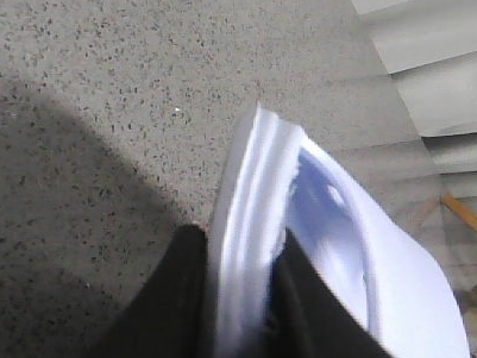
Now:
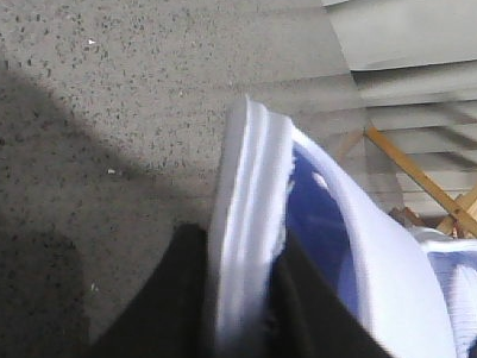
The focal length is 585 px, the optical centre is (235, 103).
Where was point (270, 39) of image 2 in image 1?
[336, 106]
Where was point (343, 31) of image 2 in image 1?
[410, 98]
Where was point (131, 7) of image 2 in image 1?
[209, 79]
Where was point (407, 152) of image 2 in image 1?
out of view
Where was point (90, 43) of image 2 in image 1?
[177, 110]
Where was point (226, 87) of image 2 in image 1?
hidden
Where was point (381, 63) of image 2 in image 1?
[451, 129]
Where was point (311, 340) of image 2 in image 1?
on the gripper
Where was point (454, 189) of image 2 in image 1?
out of view
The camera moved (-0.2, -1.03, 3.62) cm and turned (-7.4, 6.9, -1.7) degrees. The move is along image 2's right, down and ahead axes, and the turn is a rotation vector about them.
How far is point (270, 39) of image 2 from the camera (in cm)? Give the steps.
Same point in image 1: (336, 106)
Lens distortion: small
Without the rotation = (336, 106) rotated by (7.4, -6.9, 1.7) degrees = (266, 32)
Shift in y = 32 - 39 = -7 px, too small to triangulate
Depth by eye: about 52.7 cm
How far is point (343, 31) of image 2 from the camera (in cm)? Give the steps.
Same point in image 1: (410, 98)
Lens distortion: small
Without the rotation = (410, 98) rotated by (7.4, -6.9, 1.7) degrees = (338, 27)
Shift in x = 338 - 343 = -5 px, too small to triangulate
Depth by eye: about 80.9 cm
